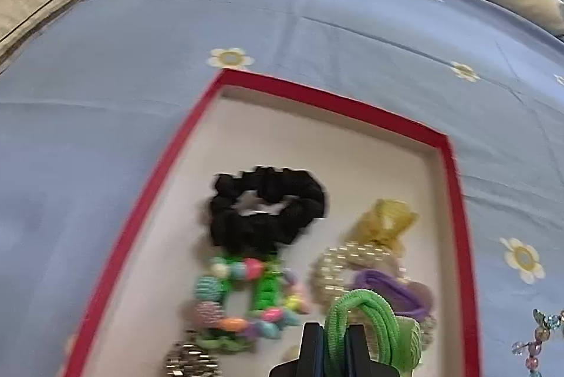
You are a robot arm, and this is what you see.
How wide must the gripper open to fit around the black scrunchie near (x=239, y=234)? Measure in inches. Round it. 3 inches.
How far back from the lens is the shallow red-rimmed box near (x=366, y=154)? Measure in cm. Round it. 30 centimeters.
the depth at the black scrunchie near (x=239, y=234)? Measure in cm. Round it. 19 centimeters.
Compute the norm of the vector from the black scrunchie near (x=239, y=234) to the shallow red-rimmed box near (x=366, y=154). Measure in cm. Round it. 15 centimeters.
